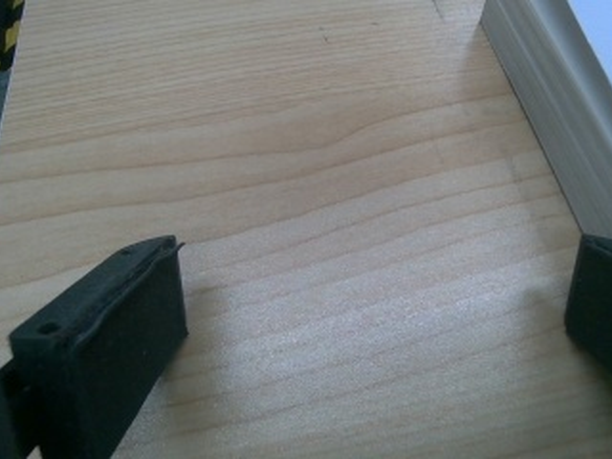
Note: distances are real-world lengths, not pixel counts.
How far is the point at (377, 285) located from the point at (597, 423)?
Roughly 5.5 centimetres.
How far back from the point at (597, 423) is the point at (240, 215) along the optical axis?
The point at (240, 215) sits 2.9 centimetres further back.
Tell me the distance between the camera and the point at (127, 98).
The depth is 13.6 centimetres.
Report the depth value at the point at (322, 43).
It's 14.2 centimetres away.
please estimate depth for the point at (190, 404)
The point at (190, 404) sits about 9.3 centimetres away.
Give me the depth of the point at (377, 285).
The camera is 10.2 centimetres from the point at (377, 285).
